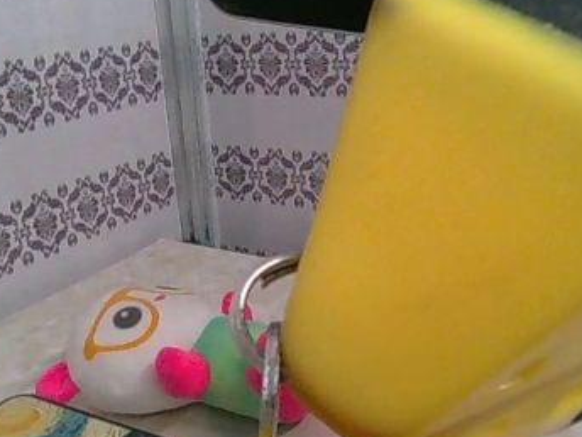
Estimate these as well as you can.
* **more distant of the spot at (207, 307) / the spot at (22, 82):** The spot at (22, 82)
* **the spot at (301, 375) distance from the spot at (22, 82):** 66.5 cm
* **depth reading for the spot at (170, 99):** 82.5 cm
* **straight-line distance the spot at (188, 36) to the spot at (207, 307):** 43.4 cm
* **the spot at (301, 375) distance from lens:** 6.2 cm
* **distance from camera to the spot at (188, 36):** 80.5 cm
* **depth at the spot at (175, 36):** 80.4 cm
